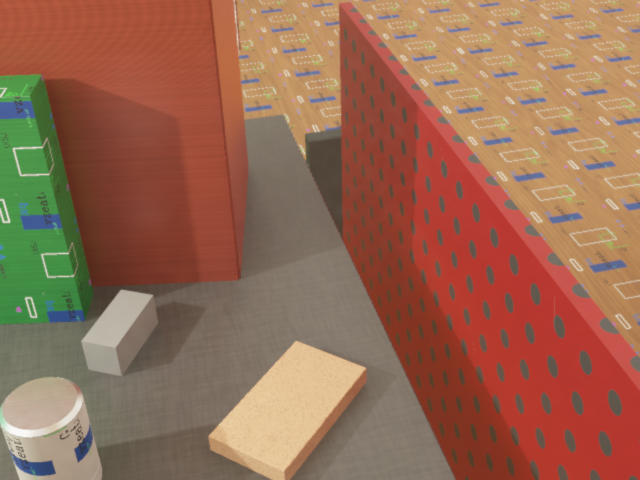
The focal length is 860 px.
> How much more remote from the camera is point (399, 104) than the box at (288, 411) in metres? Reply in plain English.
That's about 0.289 meters.
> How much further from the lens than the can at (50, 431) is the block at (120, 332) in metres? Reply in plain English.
Around 0.204 meters deeper.
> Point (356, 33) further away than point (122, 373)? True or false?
true
